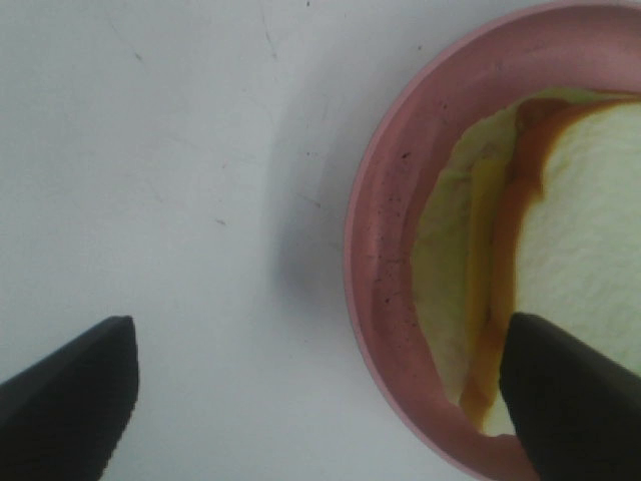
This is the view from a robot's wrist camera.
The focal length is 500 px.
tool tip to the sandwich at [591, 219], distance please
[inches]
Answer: approx. 4.9 inches
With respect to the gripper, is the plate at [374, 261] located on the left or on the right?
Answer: right
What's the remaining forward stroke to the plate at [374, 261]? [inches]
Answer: approx. 4.0 inches
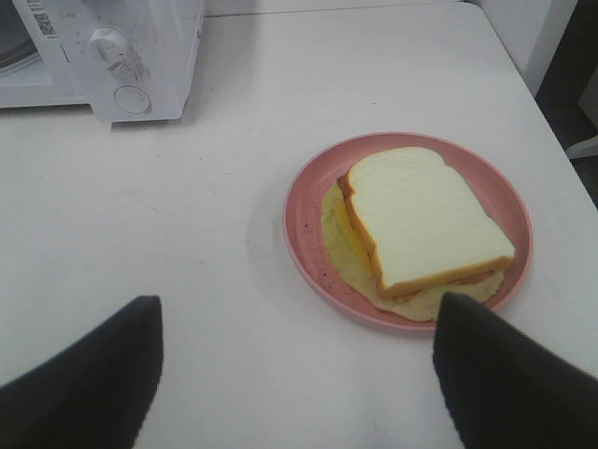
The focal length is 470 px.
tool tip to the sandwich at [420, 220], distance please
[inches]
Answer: approx. 10.7 inches
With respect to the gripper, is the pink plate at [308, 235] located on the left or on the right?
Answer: right
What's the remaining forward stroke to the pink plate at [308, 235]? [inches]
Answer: approx. 11.3 inches
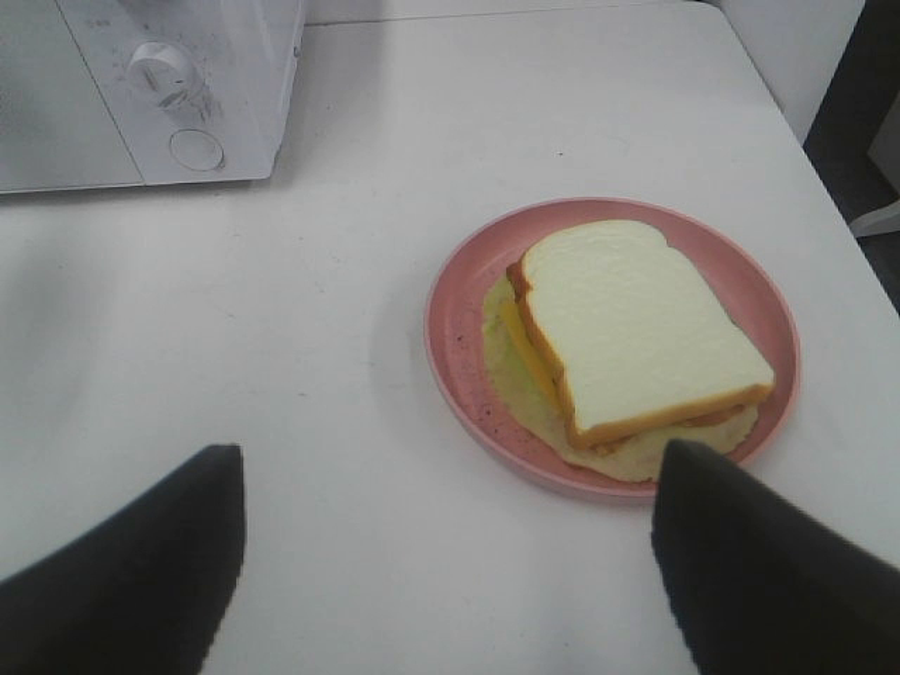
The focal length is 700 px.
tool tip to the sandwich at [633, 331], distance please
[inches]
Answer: approx. 10.7 inches
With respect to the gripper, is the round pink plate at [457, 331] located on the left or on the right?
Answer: right
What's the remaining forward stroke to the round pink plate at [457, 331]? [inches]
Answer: approx. 11.8 inches
